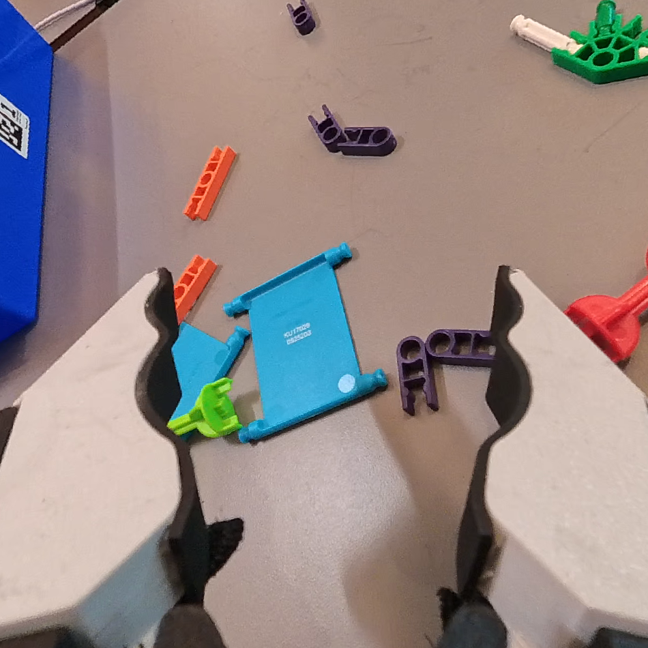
> State how much farther from the camera the orange clip at (x=194, y=281) is than point (x=370, y=312). (Unit: centimetres)
4.2 centimetres
> State how much farther from the camera the smaller teal panel at (x=199, y=355) is than the lime-green connector at (x=210, y=408). (Unit: centimetres)
3.1 centimetres
> State how much farther from the camera point (x=239, y=510) is than point (x=9, y=439). (Unit: centimetres)
10.0 centimetres
> I'd like to know the distance between the orange clip at (x=194, y=281) and the smaller teal panel at (x=199, y=355). (Unit: centimetres)
3.3 centimetres
> Need depth of the purple connector at (x=426, y=369) from the camera. (Unit: centimetres)
16.4 centimetres
